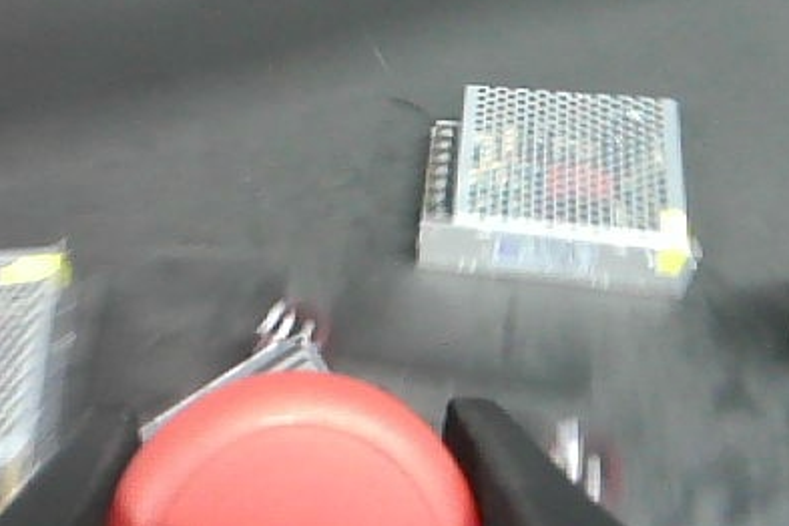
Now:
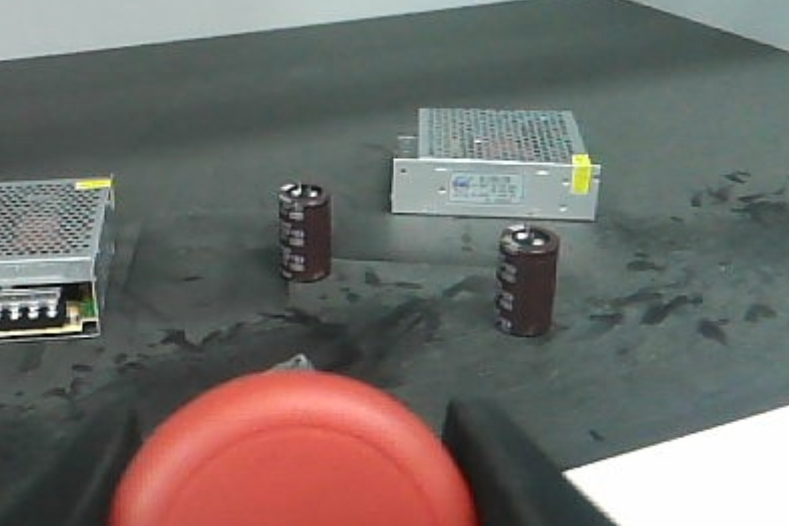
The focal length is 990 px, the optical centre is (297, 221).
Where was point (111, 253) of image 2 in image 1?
[70, 345]
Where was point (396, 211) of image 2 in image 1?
[424, 265]
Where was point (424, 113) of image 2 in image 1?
[472, 94]
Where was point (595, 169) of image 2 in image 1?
[691, 252]
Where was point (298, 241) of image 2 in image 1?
hidden
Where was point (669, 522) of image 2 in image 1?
out of view
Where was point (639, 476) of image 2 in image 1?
out of view
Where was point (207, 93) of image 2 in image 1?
out of view
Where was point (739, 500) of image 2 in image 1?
out of view
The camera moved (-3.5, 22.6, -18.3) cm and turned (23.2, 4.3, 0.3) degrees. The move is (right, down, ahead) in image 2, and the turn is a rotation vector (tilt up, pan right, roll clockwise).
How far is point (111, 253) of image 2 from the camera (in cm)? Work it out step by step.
In image 1: (70, 345)
Lens distortion: small
Corrected for the turn = (70, 345) rotated by (-23.2, -4.3, -0.3) degrees = (-50, 811)
Parallax in y = 811 - 253 = 558 px
Pixels from centre = 811 - 221 = 590 px
Depth = (focal length × move down - pixels from centre × move ahead) / parallax = (990 × 22.6 - 590 × (-18.3)) / 558 = (22374 - (-10797)) / 558 = 33171 / 558 = 59.4 cm
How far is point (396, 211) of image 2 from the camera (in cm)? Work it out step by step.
In image 1: (424, 265)
Lens distortion: small
Corrected for the turn = (424, 265) rotated by (-23.2, -4.3, -0.3) degrees = (359, 696)
Parallax in y = 696 - 211 = 485 px
Pixels from centre = 696 - 221 = 475 px
Depth = (focal length × move down - pixels from centre × move ahead) / parallax = (990 × 22.6 - 475 × (-18.3)) / 485 = (22374 - (-8692.5)) / 485 = 31066.5 / 485 = 64.1 cm
